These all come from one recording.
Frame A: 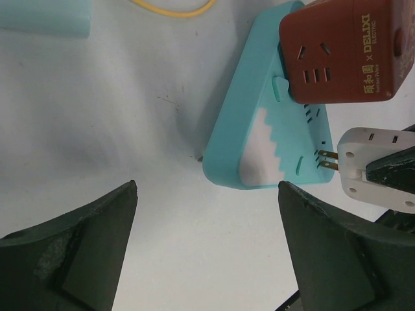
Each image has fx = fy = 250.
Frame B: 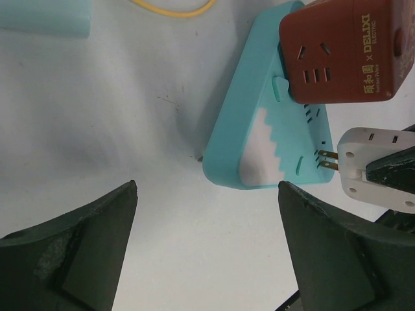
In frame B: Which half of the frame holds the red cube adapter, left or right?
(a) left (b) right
b
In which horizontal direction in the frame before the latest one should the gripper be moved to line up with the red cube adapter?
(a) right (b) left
a
